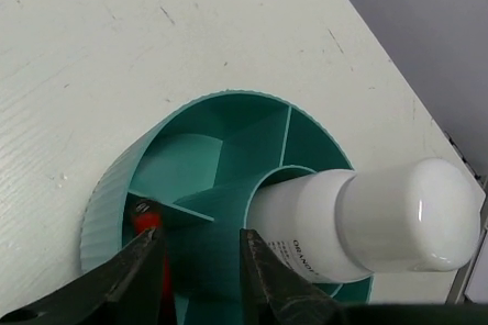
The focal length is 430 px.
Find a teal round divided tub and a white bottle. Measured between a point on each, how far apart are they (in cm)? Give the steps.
Teal round divided tub: pixel (235, 142), depth: about 26.7 cm
White bottle: pixel (337, 224), depth: about 14.6 cm
Offset in the image plane: about 5.0 cm
Depth offset = 26.7 - 14.6 = 12.1 cm
Distance = sqrt(offset in the image plane^2 + depth offset^2) = sqrt(5.0^2 + 12.1^2) = 13.1 cm
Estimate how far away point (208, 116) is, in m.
0.244
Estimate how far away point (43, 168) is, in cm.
25.0
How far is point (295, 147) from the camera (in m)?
0.255
